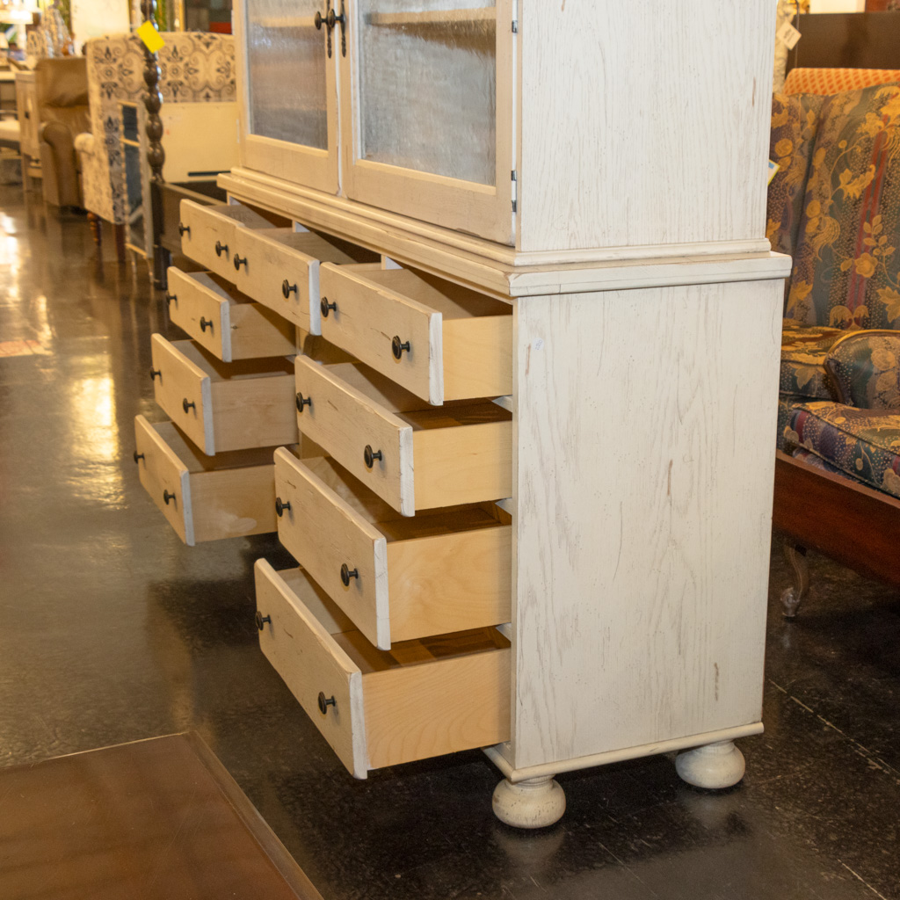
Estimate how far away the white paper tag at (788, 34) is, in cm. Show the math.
Edge pixels: (778, 29), (796, 43)
True size: about 6.7 cm
Size in the image = sqrt((796 - 778)^2 + (43 - 29)^2) = 23 px
Focal length: about 1100 px
Depth = focal length * true size / size in the image = 1100 * 6.7 / 23 = 320.4 cm
